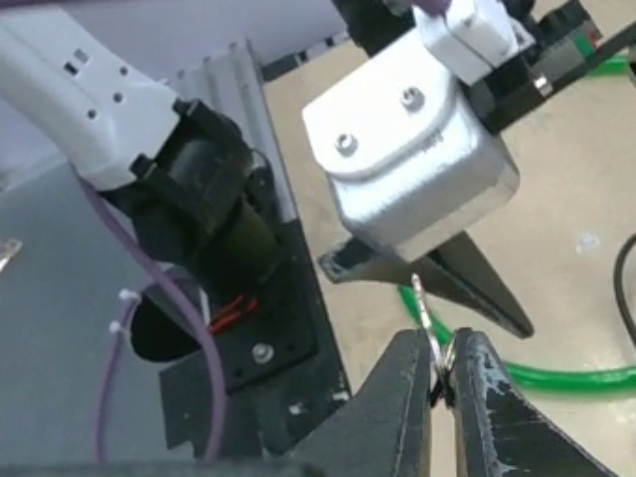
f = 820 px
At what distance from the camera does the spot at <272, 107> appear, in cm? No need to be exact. about 76cm
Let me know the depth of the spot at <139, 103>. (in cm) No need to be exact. about 50cm
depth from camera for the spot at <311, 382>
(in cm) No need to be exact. about 54cm
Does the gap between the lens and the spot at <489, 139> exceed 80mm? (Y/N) Y
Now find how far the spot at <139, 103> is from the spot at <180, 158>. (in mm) about 40mm
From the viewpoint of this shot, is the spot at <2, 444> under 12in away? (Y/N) N
